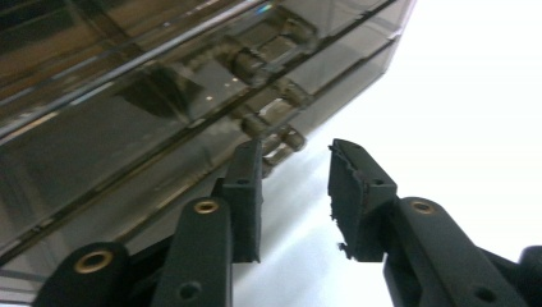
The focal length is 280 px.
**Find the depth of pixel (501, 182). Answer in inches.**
6.5 inches

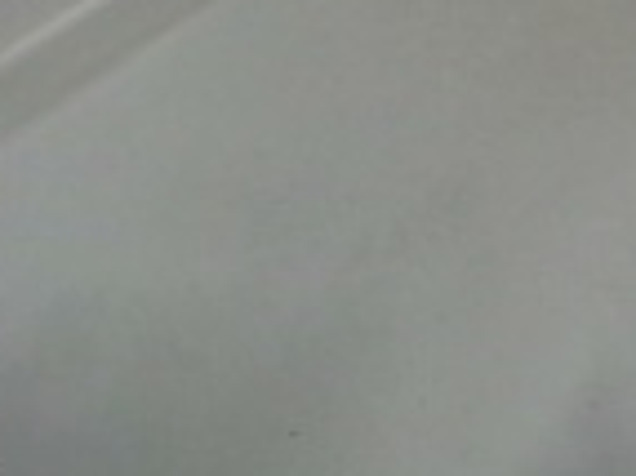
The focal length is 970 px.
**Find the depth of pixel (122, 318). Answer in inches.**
6.4 inches

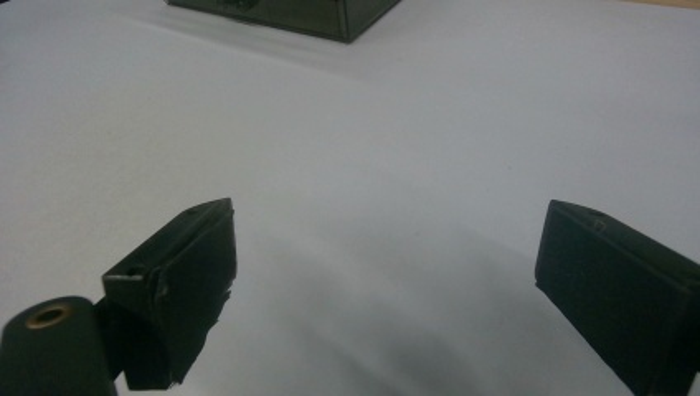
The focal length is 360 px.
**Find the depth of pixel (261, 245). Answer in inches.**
6.6 inches

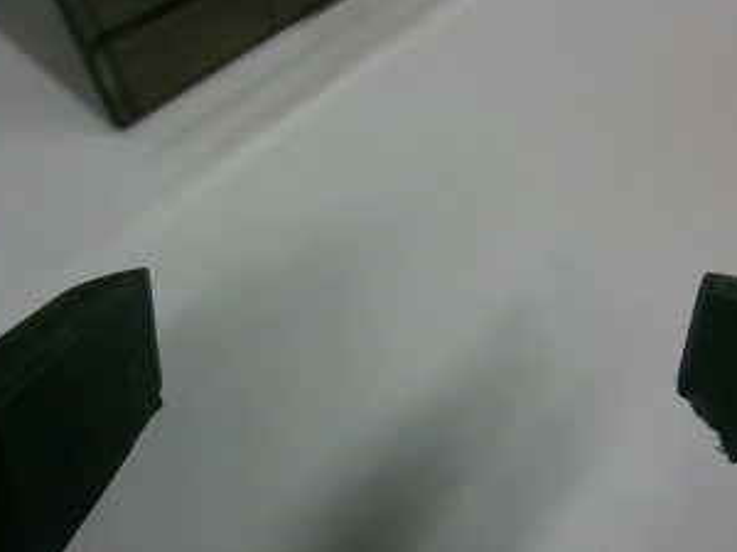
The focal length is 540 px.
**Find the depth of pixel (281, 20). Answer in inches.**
9.2 inches

